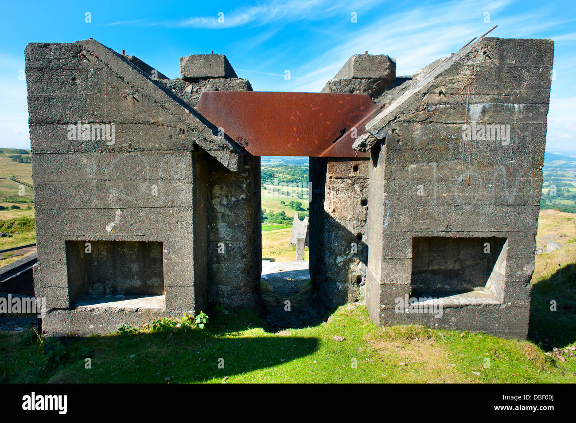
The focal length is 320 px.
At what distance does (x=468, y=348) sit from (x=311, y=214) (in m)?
5.31

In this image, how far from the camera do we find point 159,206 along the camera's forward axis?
18.5 ft

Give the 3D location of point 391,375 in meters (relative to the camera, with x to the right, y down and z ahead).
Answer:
(1.54, 2.43, 4.77)

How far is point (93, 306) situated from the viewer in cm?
589

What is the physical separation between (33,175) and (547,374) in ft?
29.9

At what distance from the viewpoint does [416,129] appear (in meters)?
5.64

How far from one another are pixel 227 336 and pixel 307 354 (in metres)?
1.53

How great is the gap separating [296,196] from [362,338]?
72298mm

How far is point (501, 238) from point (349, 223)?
9.20 ft

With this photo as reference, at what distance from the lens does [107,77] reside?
546 cm

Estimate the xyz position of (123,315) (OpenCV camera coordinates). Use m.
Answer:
(-2.99, 1.89, 5.85)

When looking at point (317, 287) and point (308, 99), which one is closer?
point (308, 99)

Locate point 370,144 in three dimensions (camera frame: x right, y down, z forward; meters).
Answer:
(1.51, -1.23, 5.88)

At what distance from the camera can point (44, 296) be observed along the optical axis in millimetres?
5867

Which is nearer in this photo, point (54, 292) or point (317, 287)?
point (54, 292)

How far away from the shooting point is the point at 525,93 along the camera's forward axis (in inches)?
218

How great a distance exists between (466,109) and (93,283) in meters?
7.61

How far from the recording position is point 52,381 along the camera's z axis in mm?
4766

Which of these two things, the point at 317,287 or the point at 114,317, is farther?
the point at 317,287

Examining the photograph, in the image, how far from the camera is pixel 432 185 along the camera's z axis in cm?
572

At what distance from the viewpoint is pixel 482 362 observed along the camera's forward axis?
513cm
